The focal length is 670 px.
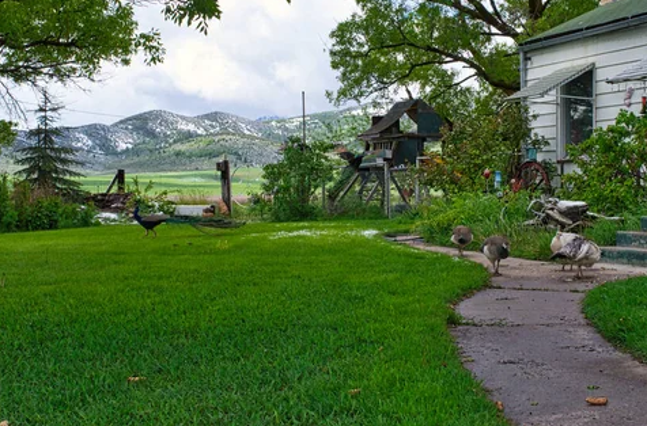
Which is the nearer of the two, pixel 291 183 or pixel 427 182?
pixel 427 182

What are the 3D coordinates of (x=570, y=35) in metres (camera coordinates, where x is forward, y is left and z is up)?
(12.50, -4.70, 3.38)

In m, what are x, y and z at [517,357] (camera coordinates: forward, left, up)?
(4.01, -1.17, -0.87)

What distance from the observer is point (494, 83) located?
21.3 meters

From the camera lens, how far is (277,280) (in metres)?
6.78

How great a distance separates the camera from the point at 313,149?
1776cm

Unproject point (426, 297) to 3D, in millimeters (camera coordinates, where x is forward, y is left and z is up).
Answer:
(5612, -863, -713)

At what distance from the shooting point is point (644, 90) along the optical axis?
1082cm

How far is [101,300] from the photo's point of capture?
19.1ft

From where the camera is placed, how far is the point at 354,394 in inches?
126

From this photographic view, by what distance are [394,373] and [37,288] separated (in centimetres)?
444

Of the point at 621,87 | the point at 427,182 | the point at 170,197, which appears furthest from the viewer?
the point at 170,197

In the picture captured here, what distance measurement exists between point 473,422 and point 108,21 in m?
17.1

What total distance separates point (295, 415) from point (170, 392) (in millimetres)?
709

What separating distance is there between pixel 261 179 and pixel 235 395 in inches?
601

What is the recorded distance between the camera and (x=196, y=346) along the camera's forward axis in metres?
4.18

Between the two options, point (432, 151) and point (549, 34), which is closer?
point (549, 34)

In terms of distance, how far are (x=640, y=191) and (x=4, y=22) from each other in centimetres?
1319

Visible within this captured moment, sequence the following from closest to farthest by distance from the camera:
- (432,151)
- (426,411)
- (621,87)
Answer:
(426,411) → (621,87) → (432,151)

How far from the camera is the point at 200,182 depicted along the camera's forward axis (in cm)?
2664

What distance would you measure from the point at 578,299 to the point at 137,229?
11.3 m

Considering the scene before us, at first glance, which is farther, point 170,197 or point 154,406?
point 170,197

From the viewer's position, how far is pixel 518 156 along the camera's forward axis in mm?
13545
